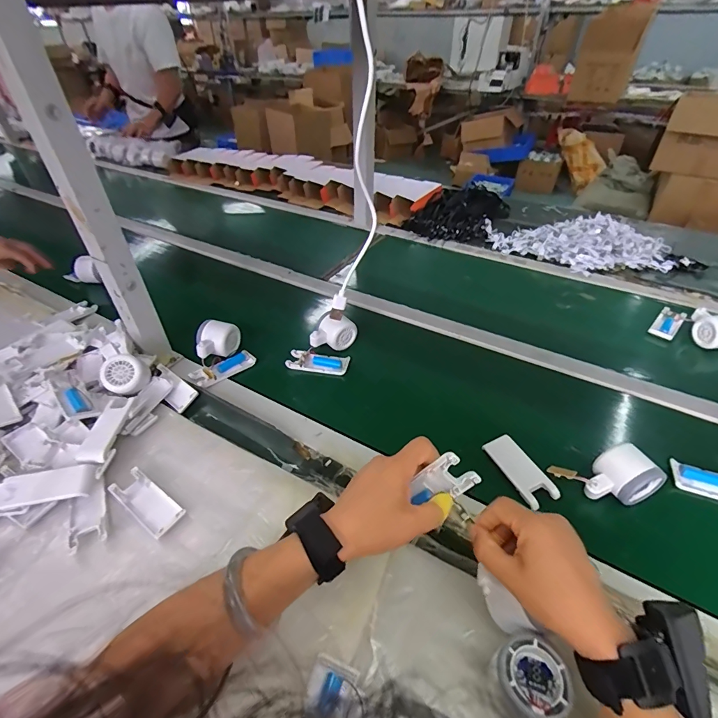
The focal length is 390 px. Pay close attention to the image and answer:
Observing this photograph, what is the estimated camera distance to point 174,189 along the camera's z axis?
1466mm

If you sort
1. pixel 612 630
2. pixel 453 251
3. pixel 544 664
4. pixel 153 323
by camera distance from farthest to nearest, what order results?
1. pixel 453 251
2. pixel 153 323
3. pixel 544 664
4. pixel 612 630

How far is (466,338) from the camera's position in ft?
2.503

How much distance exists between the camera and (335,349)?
0.685m

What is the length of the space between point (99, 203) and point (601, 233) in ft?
3.331

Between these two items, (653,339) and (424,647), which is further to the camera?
(653,339)

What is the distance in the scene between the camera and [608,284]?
849mm

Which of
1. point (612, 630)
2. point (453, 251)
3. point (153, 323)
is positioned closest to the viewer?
point (612, 630)

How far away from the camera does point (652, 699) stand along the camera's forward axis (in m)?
0.256

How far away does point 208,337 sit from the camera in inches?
25.31

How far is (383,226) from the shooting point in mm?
1110

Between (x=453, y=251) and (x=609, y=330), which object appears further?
(x=453, y=251)

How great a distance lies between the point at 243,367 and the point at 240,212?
1.277 meters

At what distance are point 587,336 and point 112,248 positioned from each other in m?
0.837

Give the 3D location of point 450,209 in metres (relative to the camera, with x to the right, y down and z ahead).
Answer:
(0.266, -0.435, 1.136)

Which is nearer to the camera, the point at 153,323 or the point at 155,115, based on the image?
the point at 153,323

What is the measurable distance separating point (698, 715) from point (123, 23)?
2406mm

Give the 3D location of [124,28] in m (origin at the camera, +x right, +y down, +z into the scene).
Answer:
(-0.970, -1.368, 1.610)

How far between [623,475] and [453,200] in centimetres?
94.4

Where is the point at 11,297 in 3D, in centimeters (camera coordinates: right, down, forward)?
(-66.7, -11.9, 75.1)

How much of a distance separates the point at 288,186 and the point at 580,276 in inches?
35.37

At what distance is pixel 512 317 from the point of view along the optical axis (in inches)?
32.18

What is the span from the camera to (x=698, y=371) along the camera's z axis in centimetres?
70.4
